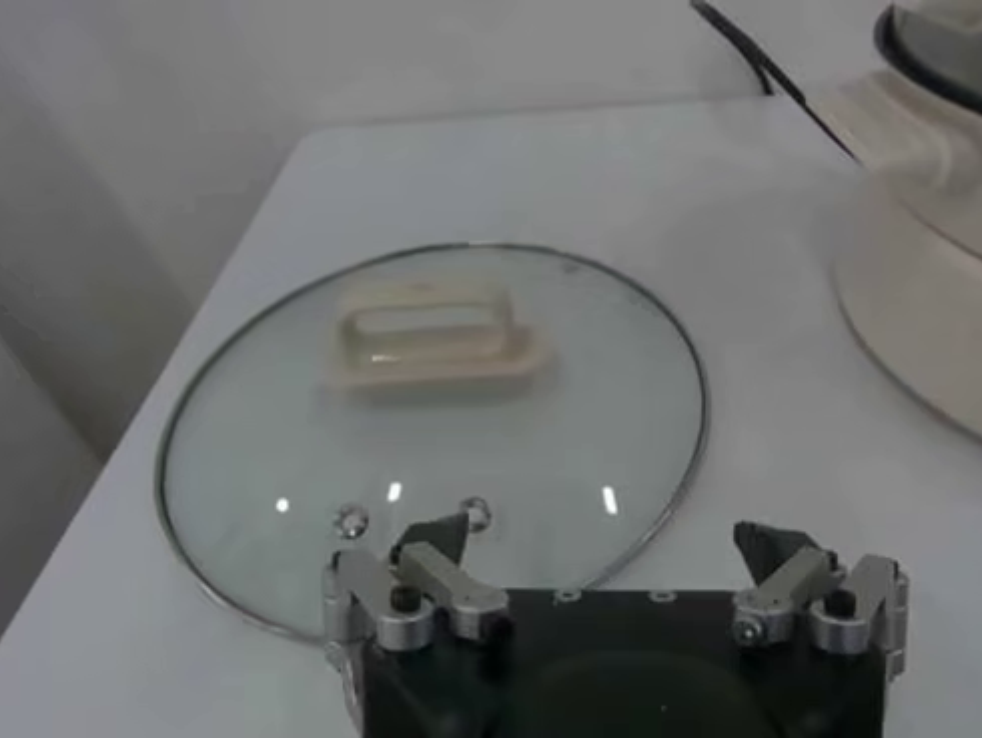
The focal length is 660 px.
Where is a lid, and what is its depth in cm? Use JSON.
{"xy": [469, 378], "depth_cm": 34.3}
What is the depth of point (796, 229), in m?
0.45
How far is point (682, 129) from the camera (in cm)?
56.9
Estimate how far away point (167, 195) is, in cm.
63.3
